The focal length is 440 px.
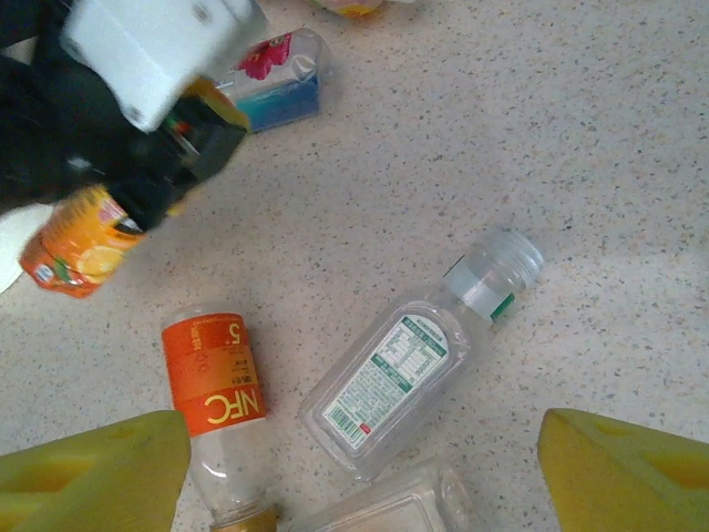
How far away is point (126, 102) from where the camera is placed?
19.7cm

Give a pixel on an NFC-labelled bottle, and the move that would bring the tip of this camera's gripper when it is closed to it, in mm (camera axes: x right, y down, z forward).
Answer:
[216,388], offset (-91, 41, 185)

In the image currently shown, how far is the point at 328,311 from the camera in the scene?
322 millimetres

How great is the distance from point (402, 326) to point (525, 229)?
0.113 meters

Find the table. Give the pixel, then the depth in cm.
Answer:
(576,166), 28.0 cm

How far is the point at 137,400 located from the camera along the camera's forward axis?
14.56 inches

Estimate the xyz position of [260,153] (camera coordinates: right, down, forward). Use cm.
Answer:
(-8.5, -10.4, 38.5)

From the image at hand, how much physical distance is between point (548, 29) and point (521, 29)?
0.019 meters

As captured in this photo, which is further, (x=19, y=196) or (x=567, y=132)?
(x=567, y=132)

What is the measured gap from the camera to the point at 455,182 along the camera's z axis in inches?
12.16

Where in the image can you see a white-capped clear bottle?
(421, 377)

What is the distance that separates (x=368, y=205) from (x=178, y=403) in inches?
7.54

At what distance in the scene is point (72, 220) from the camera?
0.952 feet

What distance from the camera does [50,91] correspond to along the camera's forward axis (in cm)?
17.9

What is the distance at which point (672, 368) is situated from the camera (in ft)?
0.769

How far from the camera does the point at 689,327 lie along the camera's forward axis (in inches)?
9.30

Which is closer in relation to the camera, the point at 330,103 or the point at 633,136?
the point at 633,136

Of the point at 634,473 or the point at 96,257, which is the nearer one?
the point at 634,473

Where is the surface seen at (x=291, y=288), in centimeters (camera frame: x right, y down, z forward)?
(-5.0, 1.4, 33.8)

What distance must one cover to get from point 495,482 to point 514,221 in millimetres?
163
